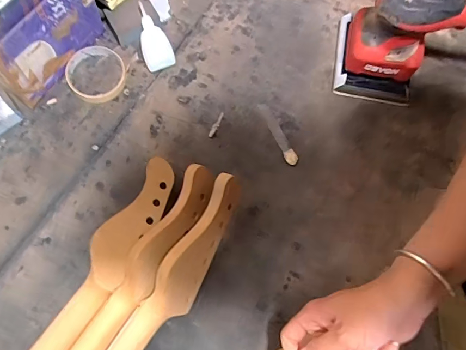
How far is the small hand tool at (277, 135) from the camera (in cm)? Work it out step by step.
Edge pixels: (262, 104), (295, 165)
Actual span parallel to the image plane ≈ 9.9 cm
Span in the image = √((295 - 262)² + (165 - 104)²) = 69 px
Focal length ≈ 360 px
Distance = focal length × actual span / span in the image = 360 × 9.9 / 69 = 51.7 cm
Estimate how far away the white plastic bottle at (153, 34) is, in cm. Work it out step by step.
Edge pixels: (138, 1), (164, 69)
Actual span parallel to the image plane ≈ 10.6 cm
Span in the image = √((164 - 138)² + (69 - 1)²) = 73 px
Distance = focal length × actual span / span in the image = 360 × 10.6 / 73 = 52.3 cm
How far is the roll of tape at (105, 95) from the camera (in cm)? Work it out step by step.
Edge pixels: (64, 74), (127, 74)
Actual span parallel to the image plane ≈ 9.0 cm
Span in the image = 127 - 64 = 63 px
Distance = focal length × actual span / span in the image = 360 × 9.0 / 63 = 51.4 cm
